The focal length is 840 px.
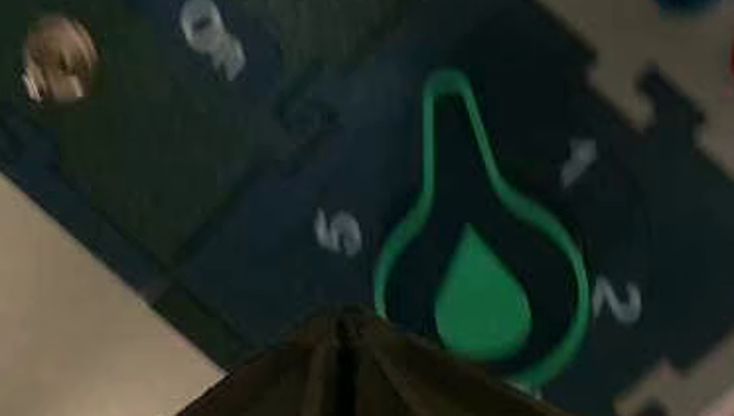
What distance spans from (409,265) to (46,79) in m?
0.091

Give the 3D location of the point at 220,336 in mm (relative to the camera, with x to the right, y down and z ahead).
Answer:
(-35, 30, 195)

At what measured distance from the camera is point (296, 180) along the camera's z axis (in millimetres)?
184

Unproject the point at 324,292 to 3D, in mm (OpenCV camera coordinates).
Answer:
(-10, 19, 191)

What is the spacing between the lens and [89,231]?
19.2 cm

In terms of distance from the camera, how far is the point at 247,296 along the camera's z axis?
192 mm

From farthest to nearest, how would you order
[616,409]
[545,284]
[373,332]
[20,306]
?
[20,306] > [616,409] > [545,284] > [373,332]

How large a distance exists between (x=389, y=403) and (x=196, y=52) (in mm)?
104

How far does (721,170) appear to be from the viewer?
0.178 m

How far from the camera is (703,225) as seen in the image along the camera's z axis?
0.181 meters

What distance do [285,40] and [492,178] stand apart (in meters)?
0.052

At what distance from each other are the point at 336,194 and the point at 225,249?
0.029 metres

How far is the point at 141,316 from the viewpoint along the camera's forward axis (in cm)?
28.8

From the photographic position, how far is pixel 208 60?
179 millimetres

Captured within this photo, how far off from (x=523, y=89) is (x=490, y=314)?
4.7 centimetres

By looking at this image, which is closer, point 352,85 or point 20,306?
point 352,85

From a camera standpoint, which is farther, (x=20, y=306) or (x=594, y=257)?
(x=20, y=306)

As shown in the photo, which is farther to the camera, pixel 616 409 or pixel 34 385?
pixel 34 385

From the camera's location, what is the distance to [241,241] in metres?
0.189

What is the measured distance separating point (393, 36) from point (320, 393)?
9.3 cm

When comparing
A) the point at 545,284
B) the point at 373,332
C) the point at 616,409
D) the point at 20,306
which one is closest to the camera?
the point at 373,332

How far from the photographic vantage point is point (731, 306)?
185 mm

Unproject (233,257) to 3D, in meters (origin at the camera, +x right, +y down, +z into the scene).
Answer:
(-0.031, 0.011, 0.190)
